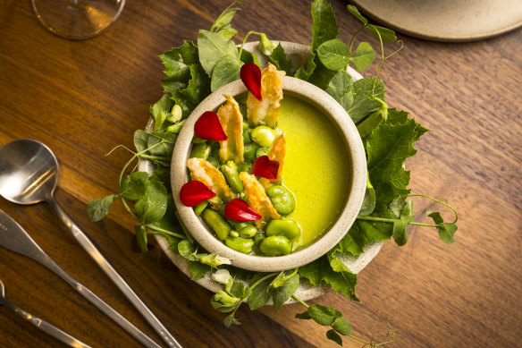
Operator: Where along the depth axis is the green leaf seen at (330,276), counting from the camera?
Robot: 48.8 centimetres
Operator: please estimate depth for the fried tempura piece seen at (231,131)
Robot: 47.8 centimetres
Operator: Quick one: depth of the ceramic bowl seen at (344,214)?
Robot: 46.6 centimetres
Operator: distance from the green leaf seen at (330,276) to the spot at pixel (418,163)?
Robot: 12.7 centimetres
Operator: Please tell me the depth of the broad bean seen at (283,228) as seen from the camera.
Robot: 47.4 centimetres
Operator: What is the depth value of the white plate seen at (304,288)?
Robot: 49.6 centimetres
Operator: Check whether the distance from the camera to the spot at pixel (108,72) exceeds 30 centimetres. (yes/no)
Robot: yes
